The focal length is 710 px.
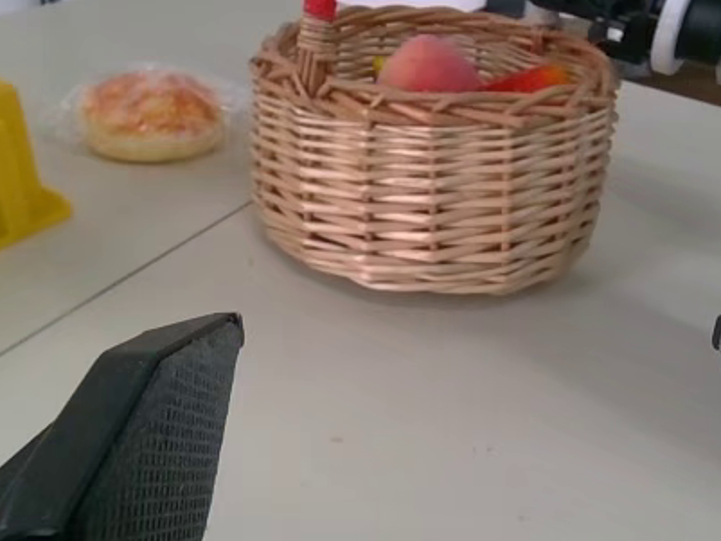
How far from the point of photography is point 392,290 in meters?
0.34

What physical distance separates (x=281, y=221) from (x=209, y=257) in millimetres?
46

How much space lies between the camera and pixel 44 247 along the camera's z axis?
15.03 inches

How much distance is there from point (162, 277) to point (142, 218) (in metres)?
0.06

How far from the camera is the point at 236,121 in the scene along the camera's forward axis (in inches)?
20.70

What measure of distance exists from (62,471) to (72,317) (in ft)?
0.96

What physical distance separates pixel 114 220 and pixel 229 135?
0.423 ft

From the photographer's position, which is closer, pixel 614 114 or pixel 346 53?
pixel 614 114

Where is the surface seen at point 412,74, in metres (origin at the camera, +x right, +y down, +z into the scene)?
(0.029, -0.106, 0.387)

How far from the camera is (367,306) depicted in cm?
35.3

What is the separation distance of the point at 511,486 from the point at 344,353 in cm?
9.7

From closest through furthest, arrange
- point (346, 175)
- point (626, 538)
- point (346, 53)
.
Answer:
point (626, 538), point (346, 175), point (346, 53)

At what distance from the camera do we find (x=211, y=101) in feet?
1.59

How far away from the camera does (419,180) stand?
31.4 centimetres

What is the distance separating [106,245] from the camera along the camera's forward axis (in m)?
0.39

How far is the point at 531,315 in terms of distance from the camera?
357 millimetres

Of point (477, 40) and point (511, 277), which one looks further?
point (477, 40)

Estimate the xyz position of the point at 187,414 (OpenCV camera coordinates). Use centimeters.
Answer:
(-2.0, 1.7, 8.4)

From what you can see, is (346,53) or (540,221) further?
(346,53)

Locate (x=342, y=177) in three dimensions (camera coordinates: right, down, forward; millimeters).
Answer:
(-8, -42, 324)

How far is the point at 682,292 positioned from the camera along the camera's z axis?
385 millimetres

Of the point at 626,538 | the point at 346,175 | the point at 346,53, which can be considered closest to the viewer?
the point at 626,538

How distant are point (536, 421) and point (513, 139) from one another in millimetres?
122
